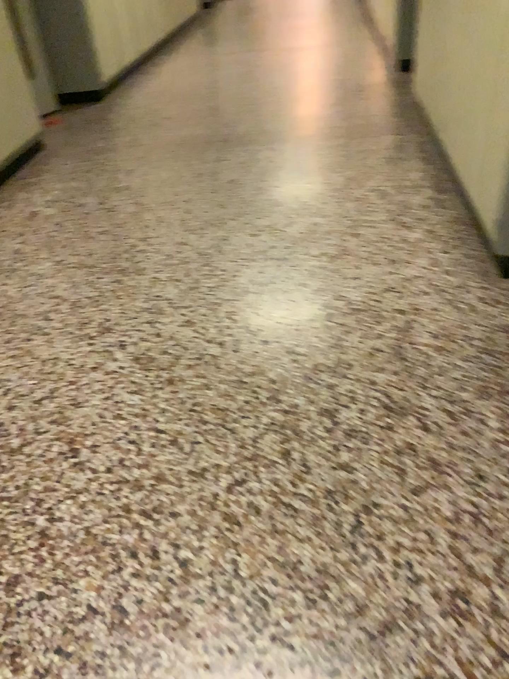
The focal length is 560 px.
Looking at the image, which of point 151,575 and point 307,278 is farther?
point 307,278

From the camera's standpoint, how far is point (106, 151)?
4.00 m

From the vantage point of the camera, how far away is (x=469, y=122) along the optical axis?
243 cm

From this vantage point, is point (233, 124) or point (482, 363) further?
point (233, 124)

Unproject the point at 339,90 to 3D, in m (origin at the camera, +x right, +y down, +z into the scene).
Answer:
(0.73, -2.06, 4.81)

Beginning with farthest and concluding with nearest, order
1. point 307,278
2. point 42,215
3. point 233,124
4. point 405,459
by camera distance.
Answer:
point 233,124 > point 42,215 > point 307,278 > point 405,459

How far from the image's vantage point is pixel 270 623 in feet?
3.94

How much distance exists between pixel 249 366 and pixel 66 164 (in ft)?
8.62

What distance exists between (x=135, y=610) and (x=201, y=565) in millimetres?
174

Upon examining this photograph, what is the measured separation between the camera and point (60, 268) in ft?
8.59

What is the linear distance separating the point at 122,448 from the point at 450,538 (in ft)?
3.03

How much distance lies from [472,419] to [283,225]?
147 centimetres

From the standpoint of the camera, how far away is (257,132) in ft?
13.4

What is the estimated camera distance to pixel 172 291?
7.70ft

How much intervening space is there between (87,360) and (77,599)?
2.97ft

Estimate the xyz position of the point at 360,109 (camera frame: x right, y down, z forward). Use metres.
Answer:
(0.82, -1.70, 4.30)

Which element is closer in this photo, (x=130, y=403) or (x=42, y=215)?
(x=130, y=403)

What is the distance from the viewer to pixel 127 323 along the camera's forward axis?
2184mm

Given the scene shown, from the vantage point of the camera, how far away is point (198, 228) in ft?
9.27

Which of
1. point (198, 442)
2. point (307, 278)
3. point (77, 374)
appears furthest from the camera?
point (307, 278)

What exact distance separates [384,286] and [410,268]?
0.60ft

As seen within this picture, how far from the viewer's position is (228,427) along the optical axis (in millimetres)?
1691

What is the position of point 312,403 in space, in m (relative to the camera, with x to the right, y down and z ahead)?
(0.18, 0.22, 1.73)
